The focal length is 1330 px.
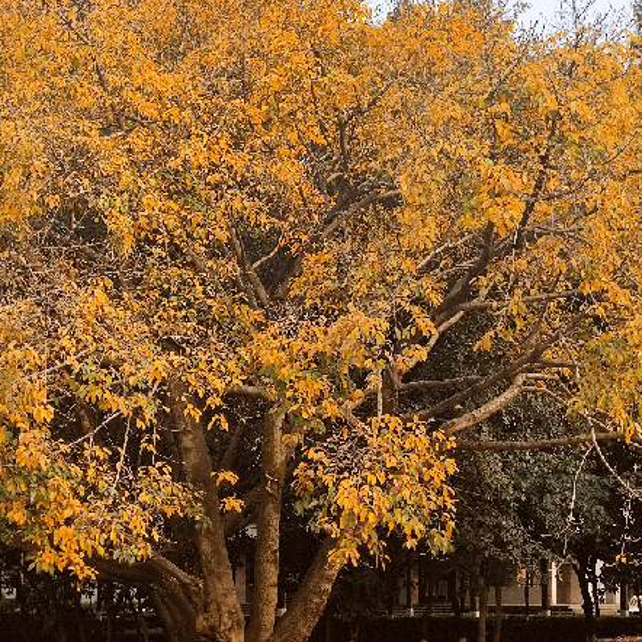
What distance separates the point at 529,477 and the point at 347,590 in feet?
18.4

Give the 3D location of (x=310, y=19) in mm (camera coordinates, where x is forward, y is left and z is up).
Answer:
(20069, 168, 4475)

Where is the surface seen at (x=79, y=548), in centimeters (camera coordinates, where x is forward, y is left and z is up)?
(1589, 292, -274)

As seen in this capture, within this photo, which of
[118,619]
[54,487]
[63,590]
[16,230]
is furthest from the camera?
[118,619]

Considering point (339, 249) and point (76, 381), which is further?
point (339, 249)

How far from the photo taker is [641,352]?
1644cm

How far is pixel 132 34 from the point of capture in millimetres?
18498

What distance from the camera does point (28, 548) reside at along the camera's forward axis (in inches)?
740

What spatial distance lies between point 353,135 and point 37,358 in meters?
7.67

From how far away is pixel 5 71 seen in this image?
20.6m

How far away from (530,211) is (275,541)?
634 centimetres

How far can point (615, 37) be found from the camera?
19.5m

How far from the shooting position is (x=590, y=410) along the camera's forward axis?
1728cm

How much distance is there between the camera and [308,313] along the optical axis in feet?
60.8

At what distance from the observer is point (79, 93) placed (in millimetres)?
18191

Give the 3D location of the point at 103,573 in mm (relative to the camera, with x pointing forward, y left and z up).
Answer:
(19733, 3249, -3773)

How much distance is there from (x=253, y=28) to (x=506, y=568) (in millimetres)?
19358

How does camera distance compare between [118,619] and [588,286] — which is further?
[118,619]

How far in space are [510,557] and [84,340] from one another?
16.1 m

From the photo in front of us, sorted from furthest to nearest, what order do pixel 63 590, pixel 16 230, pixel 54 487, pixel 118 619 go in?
pixel 118 619 → pixel 63 590 → pixel 16 230 → pixel 54 487

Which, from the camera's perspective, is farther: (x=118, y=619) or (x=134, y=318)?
(x=118, y=619)

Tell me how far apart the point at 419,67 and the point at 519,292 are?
5.62m

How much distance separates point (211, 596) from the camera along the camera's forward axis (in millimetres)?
19121
